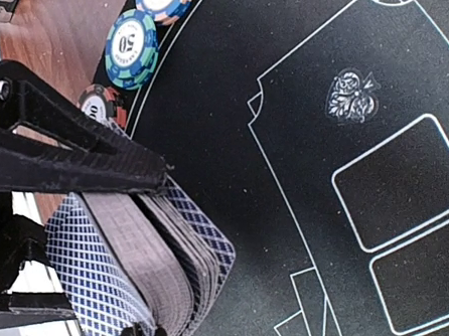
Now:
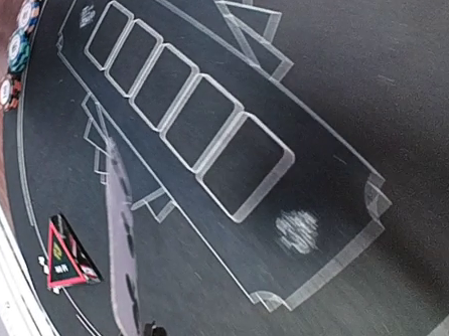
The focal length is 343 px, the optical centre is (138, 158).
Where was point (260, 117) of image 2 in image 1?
out of view
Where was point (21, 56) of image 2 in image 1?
[142, 71]
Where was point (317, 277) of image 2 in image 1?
out of view
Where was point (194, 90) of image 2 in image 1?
out of view
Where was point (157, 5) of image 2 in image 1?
out of view
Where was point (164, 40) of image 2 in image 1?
out of view
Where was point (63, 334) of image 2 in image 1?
out of view
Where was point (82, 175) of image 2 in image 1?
out of view
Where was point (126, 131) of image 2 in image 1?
out of view
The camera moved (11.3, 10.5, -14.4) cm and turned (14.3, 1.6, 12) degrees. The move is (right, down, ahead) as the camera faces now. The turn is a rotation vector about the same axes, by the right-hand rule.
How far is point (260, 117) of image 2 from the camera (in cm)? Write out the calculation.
In image 1: out of view, so can't triangulate
Depth: about 15.6 cm
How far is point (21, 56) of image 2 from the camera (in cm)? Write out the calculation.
In image 1: (142, 71)
Lens distortion: too large to triangulate
Depth: about 33.0 cm
